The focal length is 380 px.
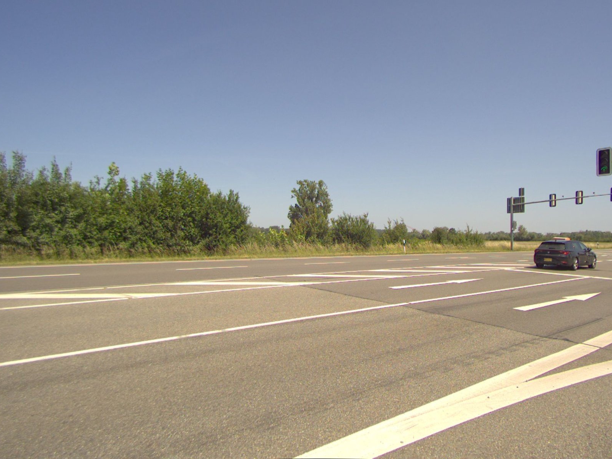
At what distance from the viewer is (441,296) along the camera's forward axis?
858 centimetres

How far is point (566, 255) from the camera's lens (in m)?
17.4

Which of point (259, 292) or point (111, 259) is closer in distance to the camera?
point (259, 292)

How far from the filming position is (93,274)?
11541mm

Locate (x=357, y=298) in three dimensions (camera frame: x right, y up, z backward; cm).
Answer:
(113, -145, -814)

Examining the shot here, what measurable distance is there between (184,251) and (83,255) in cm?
509

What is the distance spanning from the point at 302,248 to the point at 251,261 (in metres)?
9.78

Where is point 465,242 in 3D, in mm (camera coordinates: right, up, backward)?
(17546, -1398, -40620)

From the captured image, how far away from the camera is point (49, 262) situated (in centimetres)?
1508

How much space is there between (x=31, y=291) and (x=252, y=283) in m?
4.94

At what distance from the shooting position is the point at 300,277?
11902 millimetres

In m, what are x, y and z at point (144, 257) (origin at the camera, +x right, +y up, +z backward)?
(-7.65, -1.30, -18.24)

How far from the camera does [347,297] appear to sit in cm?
839

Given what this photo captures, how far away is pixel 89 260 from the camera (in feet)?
53.9

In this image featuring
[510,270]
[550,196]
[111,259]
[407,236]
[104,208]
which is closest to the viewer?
[510,270]

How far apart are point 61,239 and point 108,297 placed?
40.3 ft

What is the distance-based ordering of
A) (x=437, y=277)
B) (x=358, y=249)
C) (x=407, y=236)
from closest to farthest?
(x=437, y=277)
(x=358, y=249)
(x=407, y=236)

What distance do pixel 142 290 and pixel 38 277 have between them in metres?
3.84

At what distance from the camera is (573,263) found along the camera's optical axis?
64.2 feet

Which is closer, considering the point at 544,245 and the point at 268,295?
the point at 268,295

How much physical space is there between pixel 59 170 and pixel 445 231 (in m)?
35.1

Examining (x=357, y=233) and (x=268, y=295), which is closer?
(x=268, y=295)

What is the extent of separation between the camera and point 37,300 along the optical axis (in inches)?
303
